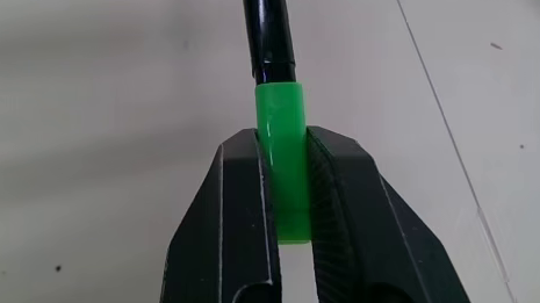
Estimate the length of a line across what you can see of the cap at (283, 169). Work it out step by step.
Physical size ≈ 3.3 cm
Opposite edges: (279, 83), (287, 243)
Size in the image = √((287 - 279)² + (243 - 83)²) = 160 px
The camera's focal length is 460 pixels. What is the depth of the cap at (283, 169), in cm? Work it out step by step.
Depth = focal length × physical size / size in the image = 460 × 3.3 / 160 = 9.5 cm
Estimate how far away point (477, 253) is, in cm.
24.4
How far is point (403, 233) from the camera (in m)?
0.065
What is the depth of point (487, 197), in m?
0.259
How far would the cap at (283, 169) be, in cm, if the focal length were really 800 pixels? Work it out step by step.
Depth = focal length × physical size / size in the image = 800 × 3.3 / 160 = 16.5 cm
